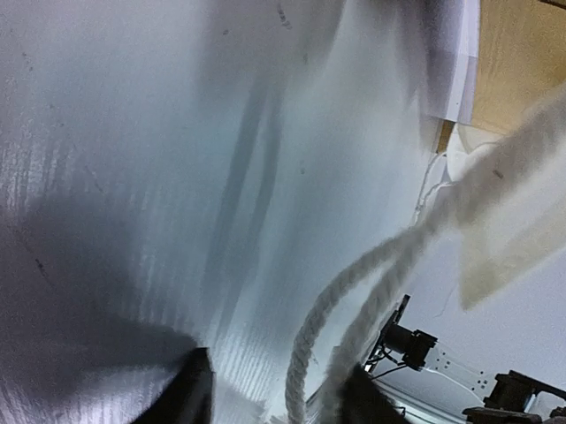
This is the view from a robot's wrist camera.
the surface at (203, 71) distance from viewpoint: 2.4 inches
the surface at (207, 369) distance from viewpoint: 3.3 inches
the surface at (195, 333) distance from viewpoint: 3.5 inches
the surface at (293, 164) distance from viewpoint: 4.1 inches
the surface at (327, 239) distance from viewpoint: 6.0 inches
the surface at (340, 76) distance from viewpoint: 4.3 inches
